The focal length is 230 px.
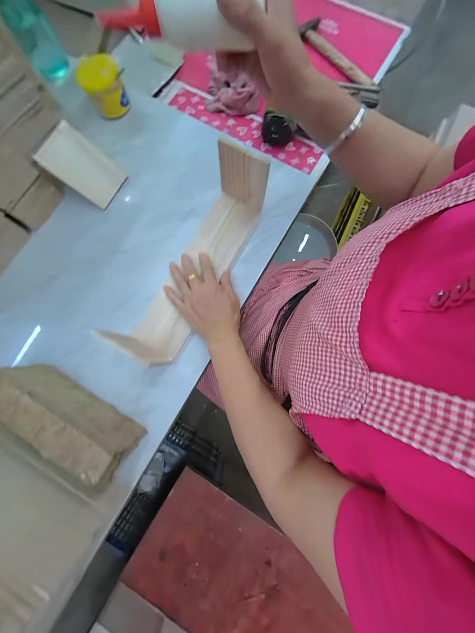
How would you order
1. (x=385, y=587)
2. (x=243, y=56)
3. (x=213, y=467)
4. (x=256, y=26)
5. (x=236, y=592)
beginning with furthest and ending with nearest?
1. (x=213, y=467)
2. (x=236, y=592)
3. (x=243, y=56)
4. (x=256, y=26)
5. (x=385, y=587)

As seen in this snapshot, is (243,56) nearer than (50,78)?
Yes

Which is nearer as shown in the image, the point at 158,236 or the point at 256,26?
the point at 256,26

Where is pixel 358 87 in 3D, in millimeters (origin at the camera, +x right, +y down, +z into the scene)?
(252, -478, 477)

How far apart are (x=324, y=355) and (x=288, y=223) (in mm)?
344

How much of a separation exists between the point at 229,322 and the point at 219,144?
0.899ft

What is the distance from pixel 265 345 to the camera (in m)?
0.40

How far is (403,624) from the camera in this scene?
11.0cm

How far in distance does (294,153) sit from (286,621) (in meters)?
1.05

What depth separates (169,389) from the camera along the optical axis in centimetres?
38.9

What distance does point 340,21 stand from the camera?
57.2cm

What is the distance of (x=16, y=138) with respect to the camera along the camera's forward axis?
0.36 metres

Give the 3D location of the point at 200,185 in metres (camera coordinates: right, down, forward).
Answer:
(-0.075, -0.264, 0.461)

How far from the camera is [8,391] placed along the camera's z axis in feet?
0.94

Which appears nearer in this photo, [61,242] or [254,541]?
[61,242]

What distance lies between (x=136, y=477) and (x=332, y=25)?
1.08m

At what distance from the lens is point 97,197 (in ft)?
1.44

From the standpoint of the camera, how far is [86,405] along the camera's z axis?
1.124 ft

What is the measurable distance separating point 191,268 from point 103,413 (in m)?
0.27

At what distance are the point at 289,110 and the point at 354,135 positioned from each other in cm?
9.2

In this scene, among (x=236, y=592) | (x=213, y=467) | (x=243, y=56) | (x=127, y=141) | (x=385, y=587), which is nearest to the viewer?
(x=385, y=587)

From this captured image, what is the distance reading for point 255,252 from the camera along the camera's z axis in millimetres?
442

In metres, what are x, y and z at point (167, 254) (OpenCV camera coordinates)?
(-0.134, -0.119, 0.435)
